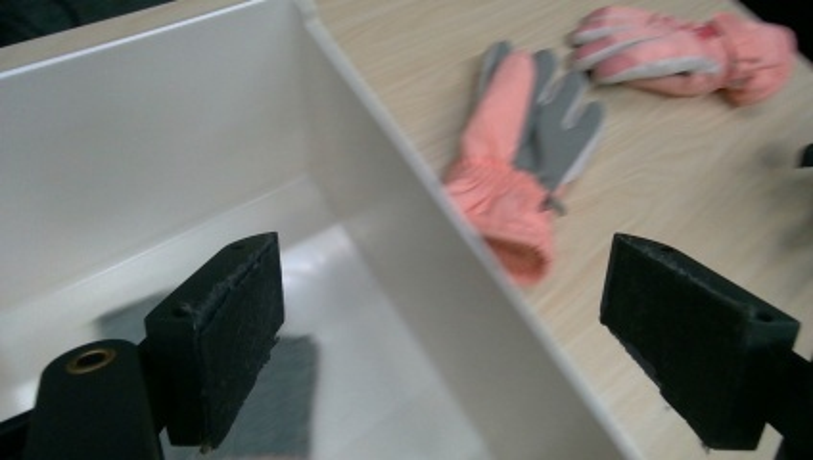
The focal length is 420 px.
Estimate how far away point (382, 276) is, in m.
0.28
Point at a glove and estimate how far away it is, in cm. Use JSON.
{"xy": [495, 186], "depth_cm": 28.3}
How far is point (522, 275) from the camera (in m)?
0.28
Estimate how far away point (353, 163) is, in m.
0.23
